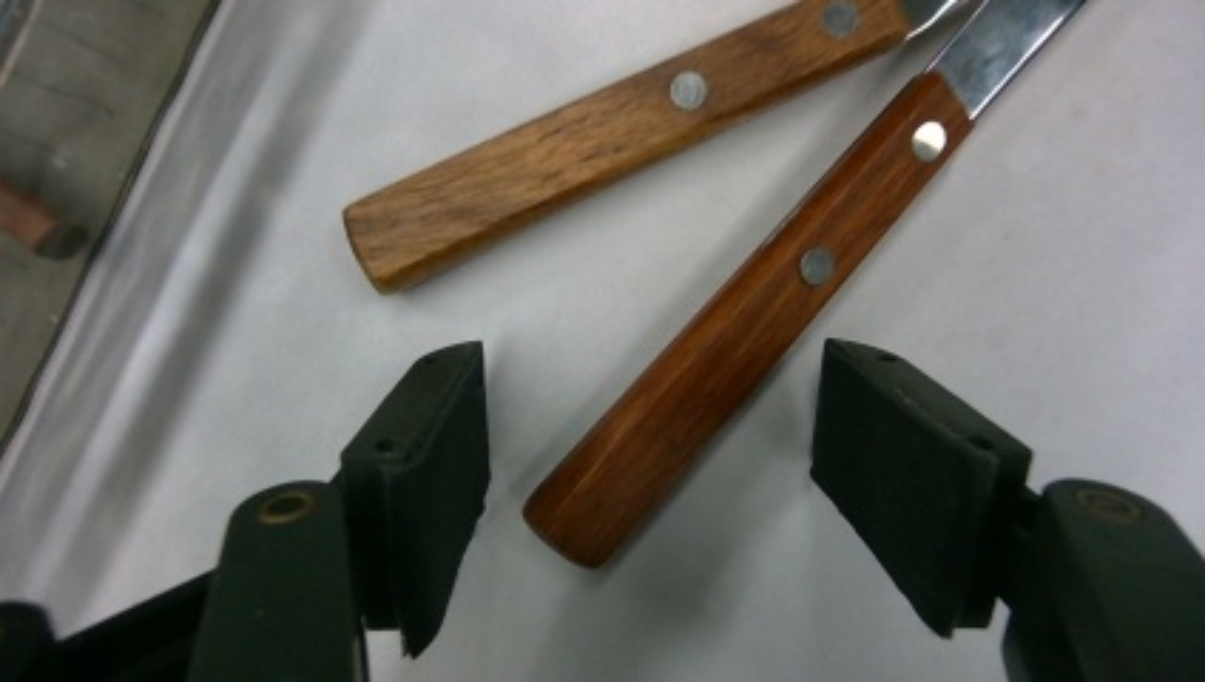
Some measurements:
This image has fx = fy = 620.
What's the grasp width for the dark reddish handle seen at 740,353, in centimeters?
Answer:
Approximately 1.4 cm.
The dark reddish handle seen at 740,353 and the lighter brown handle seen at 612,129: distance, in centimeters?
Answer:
4.2 cm
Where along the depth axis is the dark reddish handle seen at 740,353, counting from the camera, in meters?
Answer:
Roughly 0.099 m.
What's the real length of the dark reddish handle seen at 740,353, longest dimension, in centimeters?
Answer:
It's about 9.6 cm long.
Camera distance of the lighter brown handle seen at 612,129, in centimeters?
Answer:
That's 10.1 cm.
